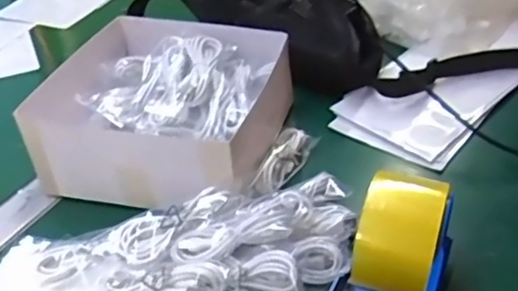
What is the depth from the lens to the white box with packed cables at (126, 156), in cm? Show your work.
Edges: (13, 112), (289, 112)
Physical size across the view: about 28.1 cm
Apparent size = 289 - 13 = 276 px
Focal length: about 590 px
Distance from the camera = focal length * physical size / apparent size = 590 * 28.1 / 276 = 60.1 cm
